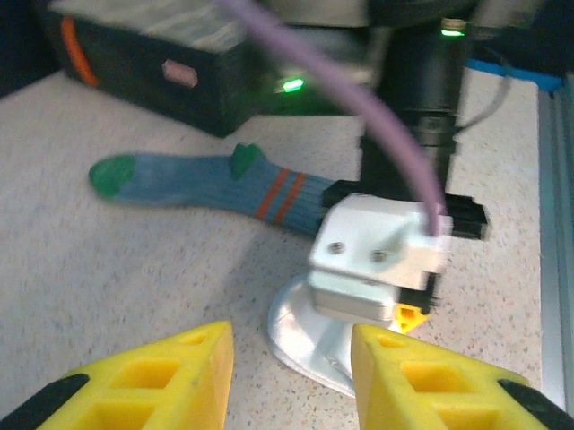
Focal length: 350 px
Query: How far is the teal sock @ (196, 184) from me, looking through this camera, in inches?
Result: 14.9 in
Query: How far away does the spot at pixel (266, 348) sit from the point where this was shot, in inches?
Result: 10.6 in
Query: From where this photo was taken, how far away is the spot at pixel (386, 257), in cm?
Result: 15.6 cm
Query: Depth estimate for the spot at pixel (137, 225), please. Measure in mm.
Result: 348 mm
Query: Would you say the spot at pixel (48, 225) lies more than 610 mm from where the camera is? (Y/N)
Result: N
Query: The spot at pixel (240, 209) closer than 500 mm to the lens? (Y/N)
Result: Y
